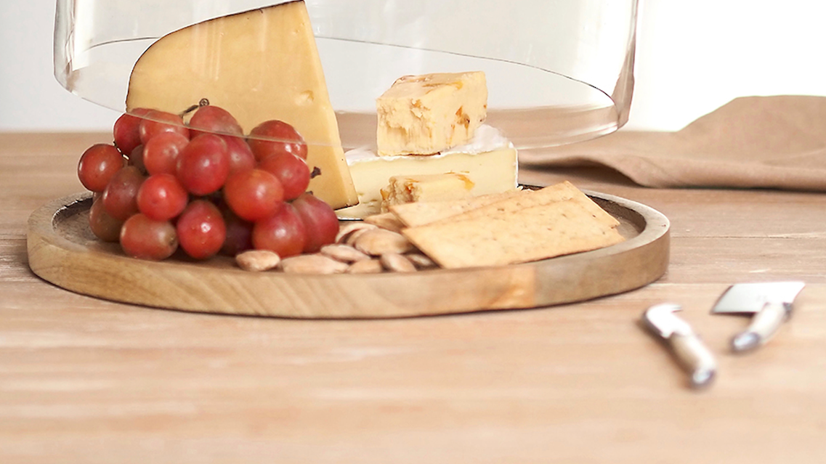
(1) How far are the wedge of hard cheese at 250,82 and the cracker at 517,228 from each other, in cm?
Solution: ~15.4cm
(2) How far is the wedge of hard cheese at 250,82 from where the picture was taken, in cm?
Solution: Estimated at 102.1cm.
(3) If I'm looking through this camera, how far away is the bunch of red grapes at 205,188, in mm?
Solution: Roughly 965mm from the viewpoint.
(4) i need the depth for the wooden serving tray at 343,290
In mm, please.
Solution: I'd estimate 934mm.
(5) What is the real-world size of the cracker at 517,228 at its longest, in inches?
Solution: Looks like 3.9in.
